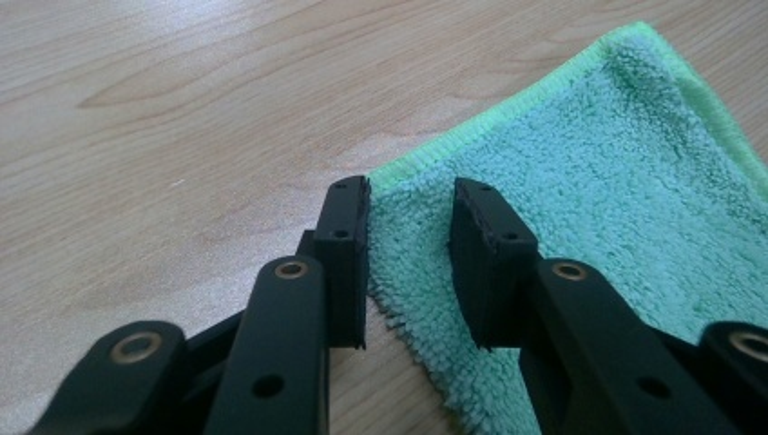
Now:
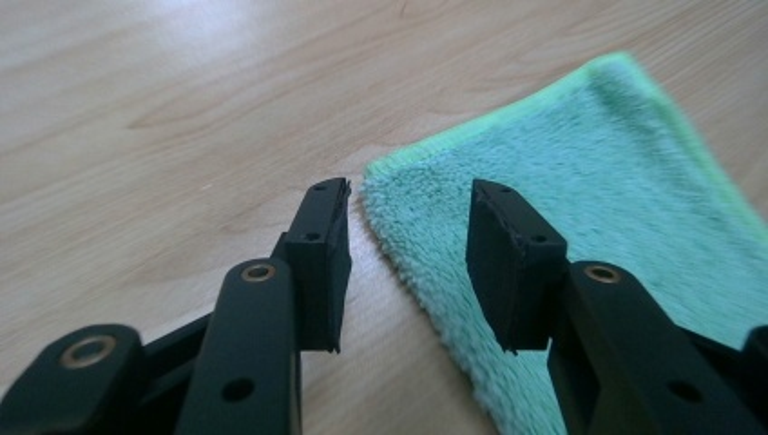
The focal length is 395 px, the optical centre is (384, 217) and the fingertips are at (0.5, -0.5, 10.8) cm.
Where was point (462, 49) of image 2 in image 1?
[485, 24]
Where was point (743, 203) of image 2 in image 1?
out of view
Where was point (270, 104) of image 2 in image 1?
[259, 81]
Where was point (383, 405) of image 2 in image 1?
out of view
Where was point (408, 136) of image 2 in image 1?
[425, 125]
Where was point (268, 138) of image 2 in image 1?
[256, 124]
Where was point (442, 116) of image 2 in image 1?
[464, 101]
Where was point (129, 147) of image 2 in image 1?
[79, 132]
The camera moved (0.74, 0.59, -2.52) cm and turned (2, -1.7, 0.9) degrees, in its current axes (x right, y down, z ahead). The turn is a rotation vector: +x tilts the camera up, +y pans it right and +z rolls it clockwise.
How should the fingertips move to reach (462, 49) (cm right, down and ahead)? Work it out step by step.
Match in image 1: (485, 24)
Lens distortion: small
With the camera's turn undone = (485, 24) rotated by (-2, 1.7, -0.9) degrees = (493, 38)
Parallax in x = 493 - 462 = 31 px
Pixels from centre = 493 - 384 = 109 px
Depth = (focal length * move right - pixels from centre * move ahead) / parallax = (395 * 0.74 - 109 * (-2.52)) / 31 = (292.3 - (-274.68)) / 31 = 566.98 / 31 = 18.3 cm
Right of the camera = (x - centre x) * depth / focal length = (462 - 384) * 18.3 / 395 = 3.6 cm
Down from the camera = (y - centre y) * depth / focal length = (49 - 217) * 18.3 / 395 = -7.8 cm
From the fingertips = (right, down, depth) - fingertips = (3.6, -7.8, 18.3) - (0.5, -0.5, 10.8) = (3.1, -7.3, 7.5) cm
Would closing now pinch that exact spot? no
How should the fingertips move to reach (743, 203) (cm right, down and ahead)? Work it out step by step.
Match in image 1: out of view, so can't triangulate
Estimated depth ≈ 15.5 cm
Right of the camera ≈ 14.3 cm
Down from the camera ≈ -0.6 cm
From the fingertips = (right, down, depth) - fingertips = (14.3, -0.6, 15.5) - (0.5, -0.5, 10.8) = (13.8, -0.1, 4.7) cm
Would closing now pinch that exact spot? no
